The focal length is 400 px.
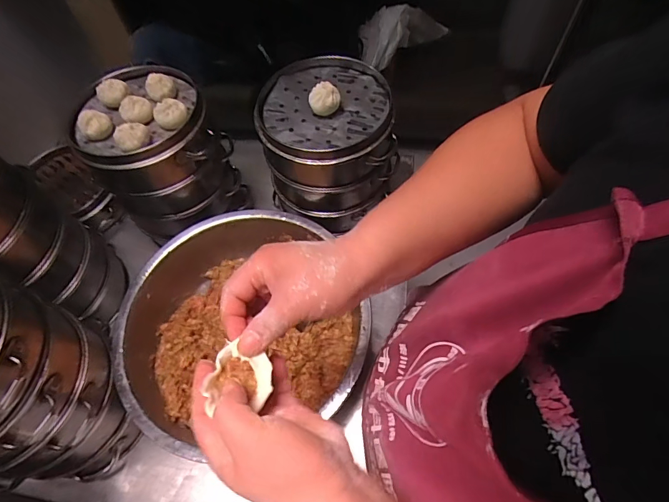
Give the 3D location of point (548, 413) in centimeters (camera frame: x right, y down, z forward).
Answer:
(11.8, 9.0, 22.1)

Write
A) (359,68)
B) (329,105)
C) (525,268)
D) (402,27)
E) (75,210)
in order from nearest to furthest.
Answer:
(525,268) < (329,105) < (359,68) < (75,210) < (402,27)

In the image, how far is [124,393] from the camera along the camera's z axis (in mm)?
500

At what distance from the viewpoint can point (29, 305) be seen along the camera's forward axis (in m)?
0.435

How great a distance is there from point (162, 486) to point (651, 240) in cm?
63.1

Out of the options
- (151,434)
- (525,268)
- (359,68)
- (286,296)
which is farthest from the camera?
(359,68)

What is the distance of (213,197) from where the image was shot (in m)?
0.682

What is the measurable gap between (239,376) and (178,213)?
0.433 metres

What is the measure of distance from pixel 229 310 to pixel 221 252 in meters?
0.393

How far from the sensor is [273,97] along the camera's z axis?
0.590m

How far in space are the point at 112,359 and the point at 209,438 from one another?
32.5 cm

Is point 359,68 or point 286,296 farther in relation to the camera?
point 359,68

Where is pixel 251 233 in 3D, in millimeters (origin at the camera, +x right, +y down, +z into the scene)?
(-136, -29, 656)

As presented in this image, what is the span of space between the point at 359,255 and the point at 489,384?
153 mm

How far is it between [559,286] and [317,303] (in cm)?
15.5

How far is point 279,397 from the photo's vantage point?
1.060 ft

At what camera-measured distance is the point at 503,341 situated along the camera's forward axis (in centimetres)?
19.6

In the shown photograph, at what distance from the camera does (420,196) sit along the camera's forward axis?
33.7 cm

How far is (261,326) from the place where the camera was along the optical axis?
0.295m

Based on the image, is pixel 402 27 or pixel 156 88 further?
pixel 402 27

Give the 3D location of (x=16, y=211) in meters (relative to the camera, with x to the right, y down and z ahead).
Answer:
(-0.407, -0.051, 0.511)

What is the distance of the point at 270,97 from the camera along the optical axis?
591mm

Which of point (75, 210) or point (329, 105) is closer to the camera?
point (329, 105)
